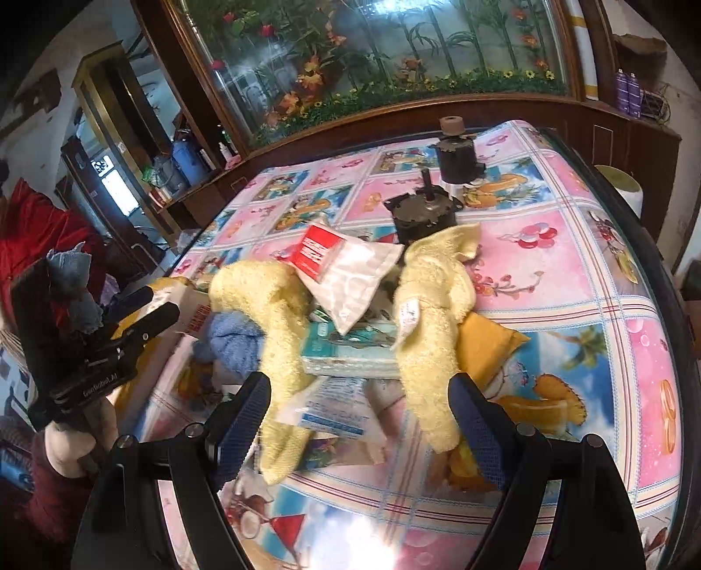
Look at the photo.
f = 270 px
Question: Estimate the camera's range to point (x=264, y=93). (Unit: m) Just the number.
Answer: 1.081

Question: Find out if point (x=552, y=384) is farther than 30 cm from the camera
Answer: no

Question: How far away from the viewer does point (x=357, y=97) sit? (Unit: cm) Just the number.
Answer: 105.1

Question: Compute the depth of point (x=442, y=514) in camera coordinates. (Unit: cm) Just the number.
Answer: 12.0

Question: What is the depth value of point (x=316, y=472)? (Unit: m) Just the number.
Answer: 0.163

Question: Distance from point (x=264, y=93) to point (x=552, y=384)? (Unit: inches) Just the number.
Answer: 64.9

